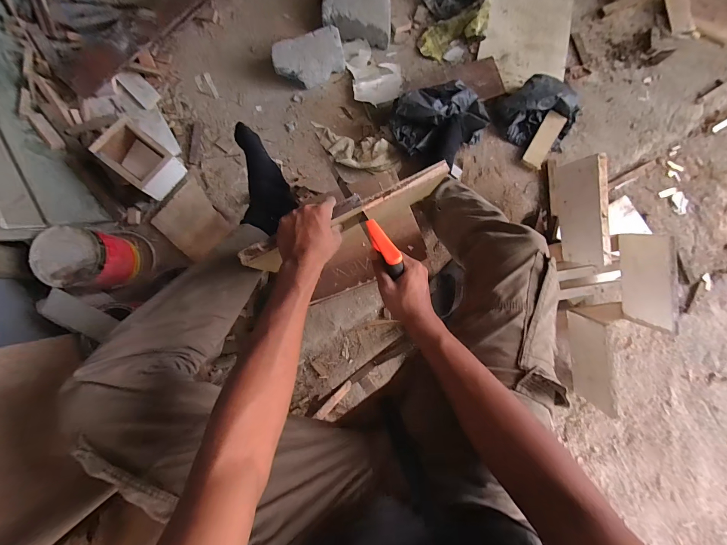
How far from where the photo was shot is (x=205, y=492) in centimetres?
25.4

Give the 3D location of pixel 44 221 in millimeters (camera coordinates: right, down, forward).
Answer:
(-798, -127, 778)

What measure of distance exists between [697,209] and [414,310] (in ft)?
3.676

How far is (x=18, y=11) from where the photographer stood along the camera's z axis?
3.057ft

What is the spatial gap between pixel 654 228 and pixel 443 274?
2.275ft

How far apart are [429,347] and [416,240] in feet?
1.056

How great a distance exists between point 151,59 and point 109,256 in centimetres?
60.3

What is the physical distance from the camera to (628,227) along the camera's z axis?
0.957 meters

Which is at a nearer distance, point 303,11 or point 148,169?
point 148,169

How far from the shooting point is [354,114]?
94.4 cm

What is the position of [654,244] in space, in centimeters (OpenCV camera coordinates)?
(72.1, -6.9, 77.0)

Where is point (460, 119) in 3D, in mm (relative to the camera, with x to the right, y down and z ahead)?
(265, -418, 851)

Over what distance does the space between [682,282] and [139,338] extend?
138.7 cm

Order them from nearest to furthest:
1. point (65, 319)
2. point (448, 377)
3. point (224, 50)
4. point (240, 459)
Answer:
point (240, 459), point (448, 377), point (65, 319), point (224, 50)

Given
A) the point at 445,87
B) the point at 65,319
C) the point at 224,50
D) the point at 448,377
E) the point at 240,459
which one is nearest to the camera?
the point at 240,459

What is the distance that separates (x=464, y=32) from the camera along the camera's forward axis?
942 millimetres

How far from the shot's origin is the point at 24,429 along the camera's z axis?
0.565m

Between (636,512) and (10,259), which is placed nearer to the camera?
(10,259)

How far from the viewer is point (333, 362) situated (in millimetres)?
922

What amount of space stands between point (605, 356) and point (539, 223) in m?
0.396

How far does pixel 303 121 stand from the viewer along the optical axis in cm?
94.5

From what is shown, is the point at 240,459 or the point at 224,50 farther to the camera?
the point at 224,50

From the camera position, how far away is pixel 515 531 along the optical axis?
33.7 centimetres
